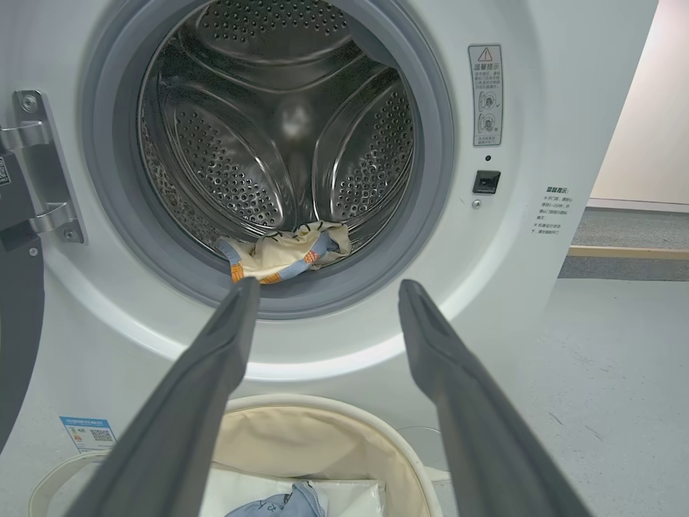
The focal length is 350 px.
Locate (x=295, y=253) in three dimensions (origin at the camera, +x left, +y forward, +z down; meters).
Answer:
(0.060, 0.421, -0.005)

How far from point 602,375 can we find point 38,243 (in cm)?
103.9

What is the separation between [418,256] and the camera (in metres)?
0.381

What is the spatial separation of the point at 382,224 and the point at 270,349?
0.675ft

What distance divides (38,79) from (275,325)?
321 mm

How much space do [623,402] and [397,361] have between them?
63.9 cm

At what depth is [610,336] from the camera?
36.85 inches

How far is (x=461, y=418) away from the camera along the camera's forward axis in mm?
70

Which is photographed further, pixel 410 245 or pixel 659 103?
pixel 659 103

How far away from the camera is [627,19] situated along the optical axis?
0.263m

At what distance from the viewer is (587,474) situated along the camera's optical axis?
0.597 metres

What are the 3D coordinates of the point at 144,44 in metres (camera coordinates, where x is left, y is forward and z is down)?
(0.160, 0.268, -0.171)

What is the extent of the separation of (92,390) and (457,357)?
51.0 centimetres

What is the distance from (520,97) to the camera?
0.299m

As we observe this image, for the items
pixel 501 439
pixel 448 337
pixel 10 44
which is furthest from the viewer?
pixel 10 44

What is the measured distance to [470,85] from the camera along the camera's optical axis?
0.977ft

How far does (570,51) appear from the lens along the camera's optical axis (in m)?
0.273

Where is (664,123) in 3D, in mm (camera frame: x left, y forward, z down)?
(-1223, 1308, -518)

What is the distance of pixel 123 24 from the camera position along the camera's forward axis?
0.257 m

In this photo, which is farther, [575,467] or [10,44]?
[575,467]

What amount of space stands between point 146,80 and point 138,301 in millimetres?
233

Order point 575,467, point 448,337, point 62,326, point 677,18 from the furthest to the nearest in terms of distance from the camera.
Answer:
1. point 677,18
2. point 575,467
3. point 62,326
4. point 448,337

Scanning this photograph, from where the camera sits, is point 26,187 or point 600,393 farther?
point 600,393
